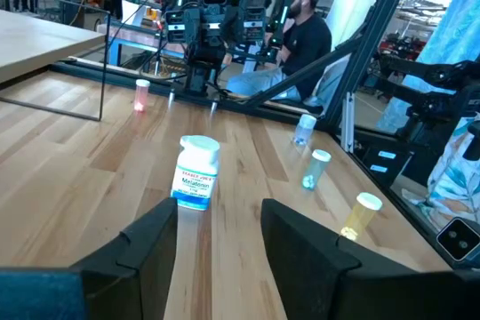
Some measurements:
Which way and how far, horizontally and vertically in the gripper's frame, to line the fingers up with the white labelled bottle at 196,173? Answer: Shift 0.013 m left and 0.070 m down.
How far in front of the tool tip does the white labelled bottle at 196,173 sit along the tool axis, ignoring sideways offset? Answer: Close to 0.210 m.
